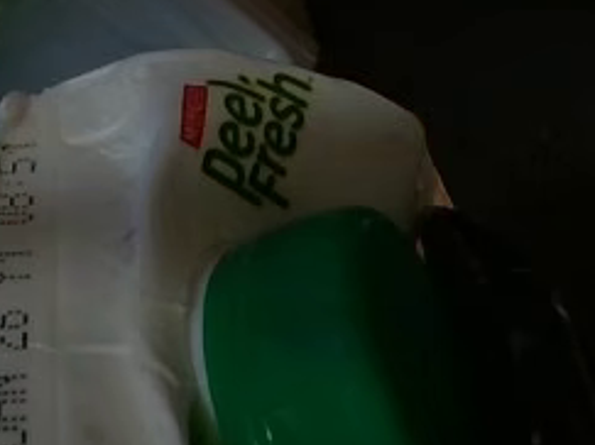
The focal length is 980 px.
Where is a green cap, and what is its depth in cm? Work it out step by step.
Location: (331, 370)
Opposite edges: (222, 438), (455, 364)
Size in the image = √((455 − 222)² + (438 − 364)²) = 244 px
Real size ≈ 1.8 cm
Depth = focal length × real size / size in the image = 980 × 1.8 / 244 = 7.2 cm
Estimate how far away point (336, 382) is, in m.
0.07
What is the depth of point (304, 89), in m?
0.09
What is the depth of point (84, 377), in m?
0.07
